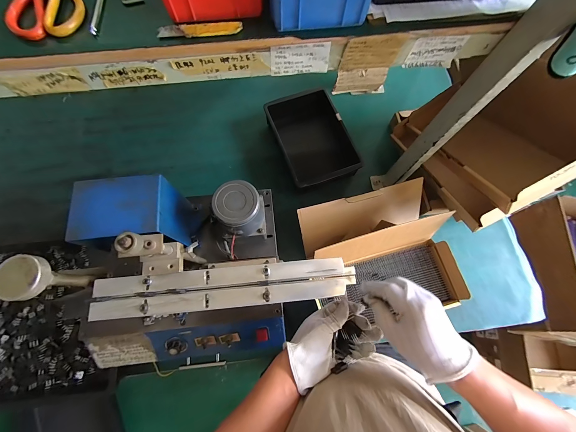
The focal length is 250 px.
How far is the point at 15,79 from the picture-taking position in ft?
1.100

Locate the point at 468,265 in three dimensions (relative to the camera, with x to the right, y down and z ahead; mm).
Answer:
(503, 139, 684)

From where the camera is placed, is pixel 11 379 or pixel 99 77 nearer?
pixel 99 77

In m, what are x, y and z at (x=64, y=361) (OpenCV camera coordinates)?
(-0.541, 0.351, 0.594)

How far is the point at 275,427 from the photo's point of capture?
1.027 ft

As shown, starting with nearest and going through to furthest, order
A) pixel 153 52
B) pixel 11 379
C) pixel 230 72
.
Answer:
pixel 153 52, pixel 230 72, pixel 11 379

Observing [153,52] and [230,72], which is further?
[230,72]

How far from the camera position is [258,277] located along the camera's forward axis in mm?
362

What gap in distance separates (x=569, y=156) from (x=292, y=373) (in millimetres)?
648

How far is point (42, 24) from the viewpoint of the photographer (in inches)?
12.34

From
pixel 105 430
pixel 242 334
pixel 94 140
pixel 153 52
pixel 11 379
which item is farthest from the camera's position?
pixel 105 430

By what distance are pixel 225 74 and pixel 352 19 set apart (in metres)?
0.185

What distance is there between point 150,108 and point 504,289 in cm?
124.5

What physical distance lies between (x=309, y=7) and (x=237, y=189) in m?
0.256

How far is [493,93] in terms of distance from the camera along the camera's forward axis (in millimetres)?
388

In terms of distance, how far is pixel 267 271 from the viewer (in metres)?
0.356

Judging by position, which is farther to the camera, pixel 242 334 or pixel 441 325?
pixel 242 334

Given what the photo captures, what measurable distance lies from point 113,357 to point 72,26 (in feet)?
1.789

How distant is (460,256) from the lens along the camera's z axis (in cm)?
69.0

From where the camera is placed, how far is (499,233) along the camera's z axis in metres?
0.713

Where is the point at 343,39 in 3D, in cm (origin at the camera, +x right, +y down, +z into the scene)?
(7.4, -23.7, 33.0)

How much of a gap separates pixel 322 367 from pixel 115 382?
486 mm

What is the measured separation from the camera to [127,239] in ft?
0.863
